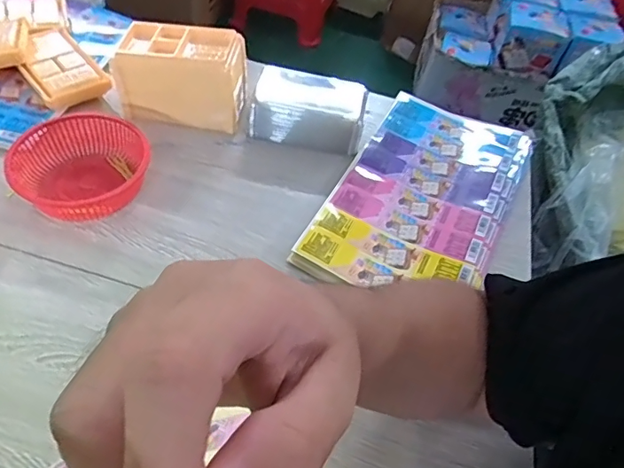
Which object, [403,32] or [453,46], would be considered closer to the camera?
[453,46]

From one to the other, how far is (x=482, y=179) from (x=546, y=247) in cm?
17.0

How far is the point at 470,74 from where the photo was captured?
1.469 metres

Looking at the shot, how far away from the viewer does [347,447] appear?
0.405 meters

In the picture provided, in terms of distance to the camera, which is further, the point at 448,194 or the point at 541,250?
the point at 541,250

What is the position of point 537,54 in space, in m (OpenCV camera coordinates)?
(0.581, -0.462, 1.295)

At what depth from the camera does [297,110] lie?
1.930 ft

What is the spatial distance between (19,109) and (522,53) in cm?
124.7

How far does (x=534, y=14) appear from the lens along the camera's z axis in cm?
132.8

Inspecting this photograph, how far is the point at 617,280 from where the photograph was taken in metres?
0.313

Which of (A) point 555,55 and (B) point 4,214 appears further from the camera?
(A) point 555,55

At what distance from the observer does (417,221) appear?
1.846 feet

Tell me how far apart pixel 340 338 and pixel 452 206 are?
1.482 ft

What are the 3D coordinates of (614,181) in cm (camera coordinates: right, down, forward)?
(41.7, -7.3, 69.3)

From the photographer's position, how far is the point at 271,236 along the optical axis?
0.532 meters

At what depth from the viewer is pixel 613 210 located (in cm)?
68.2

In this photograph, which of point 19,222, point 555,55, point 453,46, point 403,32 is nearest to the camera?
point 19,222

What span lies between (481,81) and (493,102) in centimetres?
10.6

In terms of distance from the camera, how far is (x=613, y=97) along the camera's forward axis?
780mm

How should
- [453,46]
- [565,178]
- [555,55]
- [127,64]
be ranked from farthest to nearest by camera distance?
[453,46] → [555,55] → [565,178] → [127,64]

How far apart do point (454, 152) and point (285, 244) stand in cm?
26.6

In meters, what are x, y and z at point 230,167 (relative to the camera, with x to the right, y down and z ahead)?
(-0.098, -0.079, 0.600)

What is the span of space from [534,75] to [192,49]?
1062 millimetres
